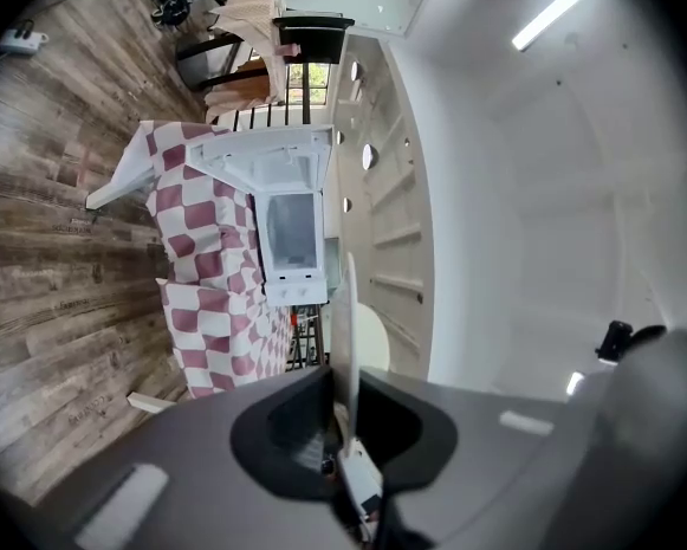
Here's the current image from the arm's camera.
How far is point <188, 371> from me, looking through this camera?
Estimated at 0.41 meters.
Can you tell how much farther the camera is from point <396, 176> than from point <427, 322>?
Something like 2.19 meters.
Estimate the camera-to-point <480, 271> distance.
Depth: 1.84 meters.
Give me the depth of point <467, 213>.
It's roughly 1.75 meters from the lens.
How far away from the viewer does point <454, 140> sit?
That's 1.66 meters.
